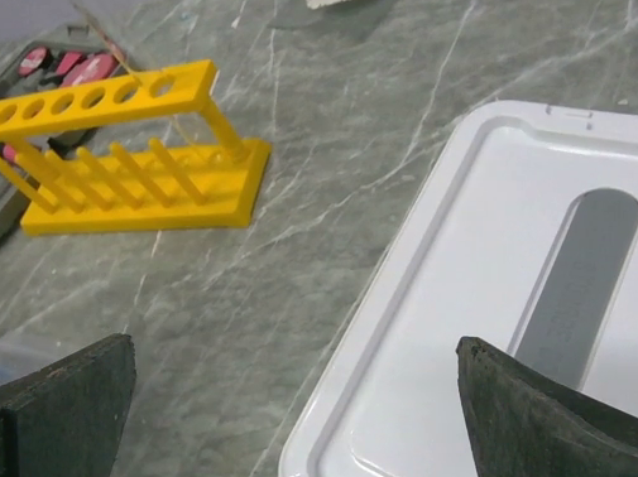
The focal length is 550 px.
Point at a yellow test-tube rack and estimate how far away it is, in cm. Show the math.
Position in the image: (183, 200)
Edges: (117, 78), (123, 230)
Size in pixels = sqrt((123 - 117)**2 + (230 - 78)**2) = 152 px
Physical size ~ 11.9 cm
Distance from the camera = focal length * physical size / size in pixels = 550 * 11.9 / 152 = 43.1 cm
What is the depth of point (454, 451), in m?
0.264
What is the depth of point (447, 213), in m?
0.336
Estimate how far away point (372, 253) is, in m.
0.356
